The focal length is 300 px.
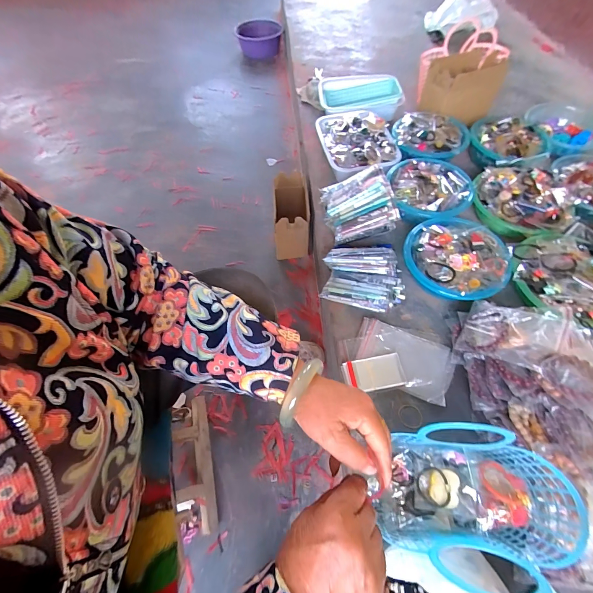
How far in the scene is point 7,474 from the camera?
5.41 inches

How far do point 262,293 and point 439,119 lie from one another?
859 millimetres

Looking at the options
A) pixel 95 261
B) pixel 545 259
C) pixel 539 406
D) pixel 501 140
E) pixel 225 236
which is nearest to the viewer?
pixel 95 261

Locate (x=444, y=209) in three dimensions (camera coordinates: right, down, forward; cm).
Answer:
(38.0, -22.2, 76.6)

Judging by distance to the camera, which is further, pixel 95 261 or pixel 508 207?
pixel 508 207

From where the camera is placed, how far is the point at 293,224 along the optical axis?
87.1 centimetres

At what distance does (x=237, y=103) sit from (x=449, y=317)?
5.014 feet

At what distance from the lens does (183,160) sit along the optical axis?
1352 mm

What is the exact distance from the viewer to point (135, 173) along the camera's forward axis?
1251mm

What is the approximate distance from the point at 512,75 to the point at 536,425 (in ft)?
4.32

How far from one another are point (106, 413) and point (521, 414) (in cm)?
62.5

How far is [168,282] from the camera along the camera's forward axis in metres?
0.32

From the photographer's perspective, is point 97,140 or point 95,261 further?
point 97,140

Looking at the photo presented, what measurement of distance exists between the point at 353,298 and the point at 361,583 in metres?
0.51

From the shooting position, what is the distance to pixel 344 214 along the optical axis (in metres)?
0.75

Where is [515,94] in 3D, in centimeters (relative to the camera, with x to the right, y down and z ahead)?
(81.8, -75.2, 111.7)

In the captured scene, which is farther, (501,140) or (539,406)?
(501,140)

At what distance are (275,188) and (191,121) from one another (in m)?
0.81

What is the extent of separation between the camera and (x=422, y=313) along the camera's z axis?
691 millimetres

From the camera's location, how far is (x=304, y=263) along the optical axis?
1005 mm

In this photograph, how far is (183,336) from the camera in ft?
1.00

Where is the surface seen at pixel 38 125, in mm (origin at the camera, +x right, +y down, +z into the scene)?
(-1346, -892, 1562)

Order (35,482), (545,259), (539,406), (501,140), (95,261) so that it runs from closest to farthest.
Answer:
(35,482) → (95,261) → (539,406) → (545,259) → (501,140)
